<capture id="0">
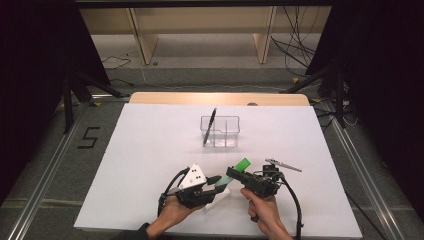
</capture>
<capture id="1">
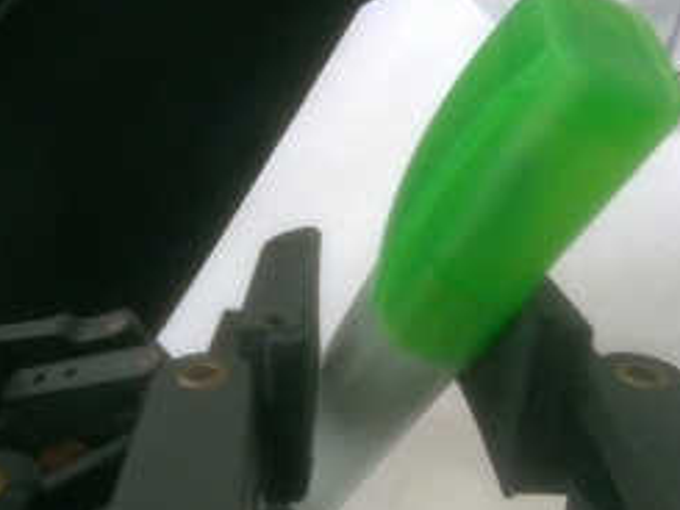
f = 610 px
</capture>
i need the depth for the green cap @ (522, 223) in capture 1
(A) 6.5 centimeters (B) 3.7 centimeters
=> (A)
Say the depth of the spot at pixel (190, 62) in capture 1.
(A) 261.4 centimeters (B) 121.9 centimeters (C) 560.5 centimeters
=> (B)
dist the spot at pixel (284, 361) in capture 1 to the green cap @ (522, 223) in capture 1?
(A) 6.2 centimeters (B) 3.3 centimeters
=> (B)
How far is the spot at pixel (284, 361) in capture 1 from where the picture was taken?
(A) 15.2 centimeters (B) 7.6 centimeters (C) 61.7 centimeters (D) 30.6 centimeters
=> (B)
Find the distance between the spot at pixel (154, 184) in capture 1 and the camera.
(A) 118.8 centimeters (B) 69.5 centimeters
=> (A)
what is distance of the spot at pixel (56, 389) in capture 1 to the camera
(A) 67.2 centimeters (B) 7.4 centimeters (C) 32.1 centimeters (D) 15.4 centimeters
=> (D)
